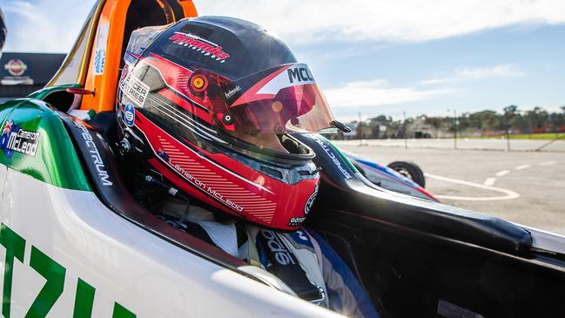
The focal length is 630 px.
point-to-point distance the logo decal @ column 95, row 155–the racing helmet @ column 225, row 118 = 0.190 metres
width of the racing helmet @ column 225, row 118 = 0.260 metres
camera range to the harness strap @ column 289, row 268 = 0.919 metres
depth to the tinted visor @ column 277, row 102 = 0.891 metres
